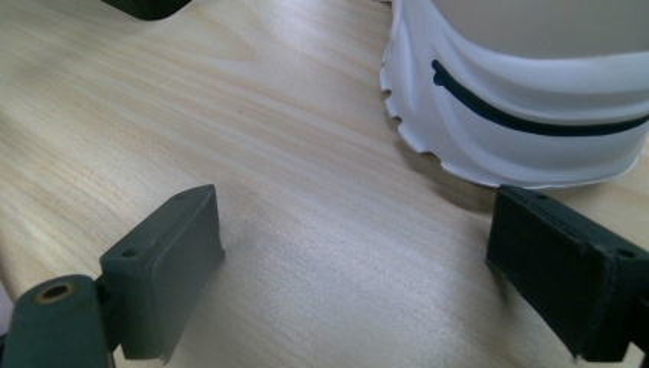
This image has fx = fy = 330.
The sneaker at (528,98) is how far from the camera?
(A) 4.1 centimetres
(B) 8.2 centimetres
B
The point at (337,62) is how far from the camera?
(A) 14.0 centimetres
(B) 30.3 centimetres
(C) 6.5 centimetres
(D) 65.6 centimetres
A
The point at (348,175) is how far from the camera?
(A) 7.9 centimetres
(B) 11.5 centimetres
B
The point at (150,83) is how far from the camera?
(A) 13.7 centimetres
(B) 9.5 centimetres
A
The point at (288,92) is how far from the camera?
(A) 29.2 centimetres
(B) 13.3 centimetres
B
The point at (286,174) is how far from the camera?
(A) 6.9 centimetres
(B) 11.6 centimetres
B
